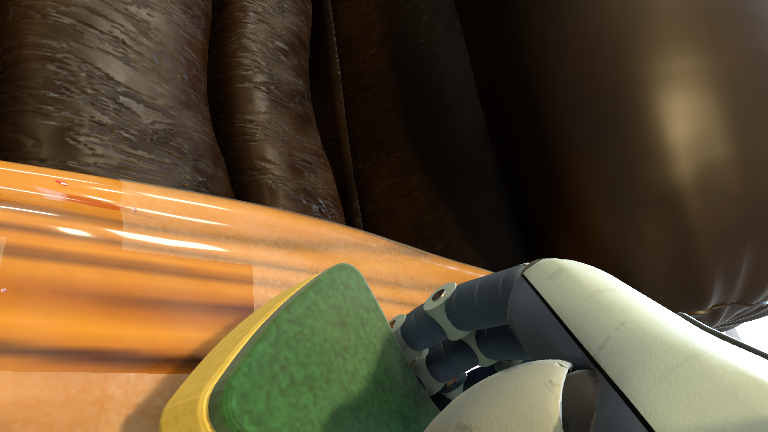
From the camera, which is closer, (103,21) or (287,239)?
(287,239)

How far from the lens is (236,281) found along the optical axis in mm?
208

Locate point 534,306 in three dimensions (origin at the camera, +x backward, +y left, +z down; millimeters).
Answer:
(-99, -32, 19)

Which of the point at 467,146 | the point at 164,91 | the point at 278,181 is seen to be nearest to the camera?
the point at 164,91

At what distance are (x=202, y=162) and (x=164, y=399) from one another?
0.349 meters

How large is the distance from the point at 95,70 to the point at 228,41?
0.735ft

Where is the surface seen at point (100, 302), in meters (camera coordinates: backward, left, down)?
(-0.167, 0.101, 0.031)

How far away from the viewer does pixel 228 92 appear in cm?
58.7

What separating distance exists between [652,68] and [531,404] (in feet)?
1.366

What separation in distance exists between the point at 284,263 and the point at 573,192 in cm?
29.8

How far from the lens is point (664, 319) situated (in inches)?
3.11

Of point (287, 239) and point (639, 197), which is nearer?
point (287, 239)

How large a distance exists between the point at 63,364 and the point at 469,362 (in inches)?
5.22

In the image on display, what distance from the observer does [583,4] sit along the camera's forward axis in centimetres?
42.8

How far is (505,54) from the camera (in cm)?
48.6

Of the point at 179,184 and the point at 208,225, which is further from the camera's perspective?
the point at 179,184

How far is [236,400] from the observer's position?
0.340 ft

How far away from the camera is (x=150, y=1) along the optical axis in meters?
0.514

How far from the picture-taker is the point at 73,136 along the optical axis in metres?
0.392

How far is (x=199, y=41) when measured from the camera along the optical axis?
0.560 meters

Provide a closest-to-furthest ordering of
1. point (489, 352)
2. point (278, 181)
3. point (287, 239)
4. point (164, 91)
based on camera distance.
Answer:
1. point (489, 352)
2. point (287, 239)
3. point (164, 91)
4. point (278, 181)

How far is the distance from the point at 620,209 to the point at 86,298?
39.1 cm

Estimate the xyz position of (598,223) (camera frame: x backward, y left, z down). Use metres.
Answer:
(-0.413, -0.189, 0.007)
